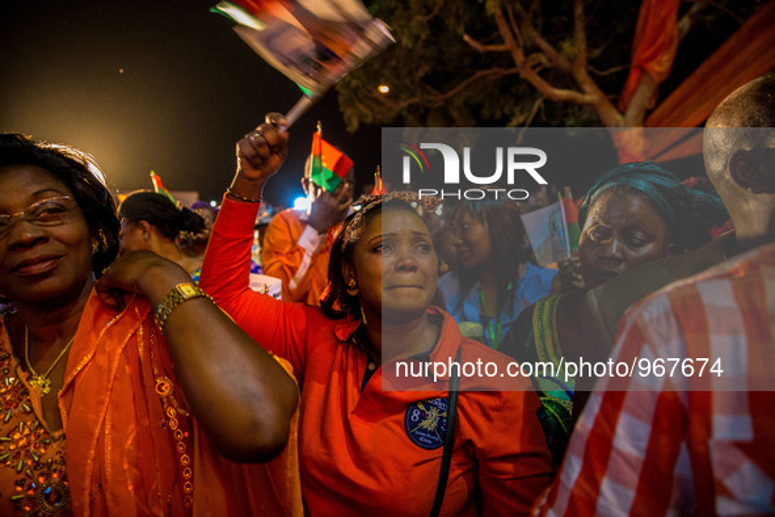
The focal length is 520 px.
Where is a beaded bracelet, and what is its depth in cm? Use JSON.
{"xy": [176, 301], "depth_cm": 65.6}
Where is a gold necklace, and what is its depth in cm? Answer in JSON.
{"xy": [37, 377], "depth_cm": 73.7}
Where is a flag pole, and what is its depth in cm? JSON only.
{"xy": [565, 226], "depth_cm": 118.5}
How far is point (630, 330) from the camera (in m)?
0.514
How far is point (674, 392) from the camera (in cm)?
48.7
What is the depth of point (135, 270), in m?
0.695
